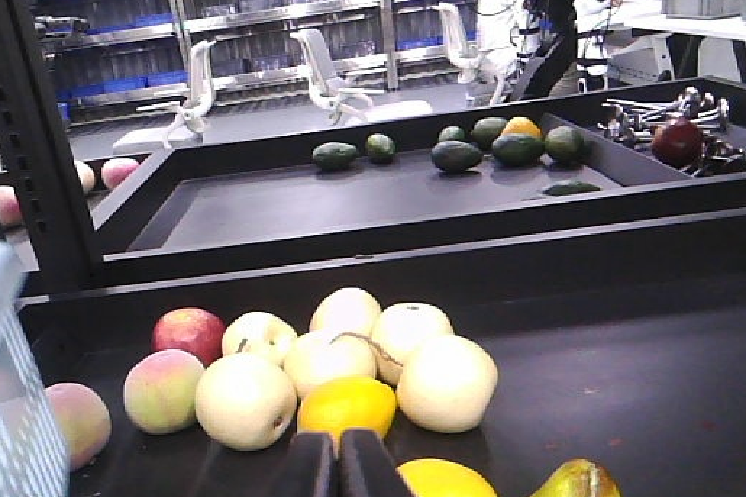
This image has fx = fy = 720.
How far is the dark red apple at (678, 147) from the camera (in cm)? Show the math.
Physical size ≈ 7.1 cm
Edges: (667, 124), (687, 163)
Size in pixels = √((687 - 667)² + (163 - 124)²) = 44 px
Depth = focal length · physical size / size in pixels = 720 · 7.1 / 44 = 116.2 cm
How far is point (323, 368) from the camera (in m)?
0.62
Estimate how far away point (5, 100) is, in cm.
77.1
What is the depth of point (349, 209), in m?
1.22
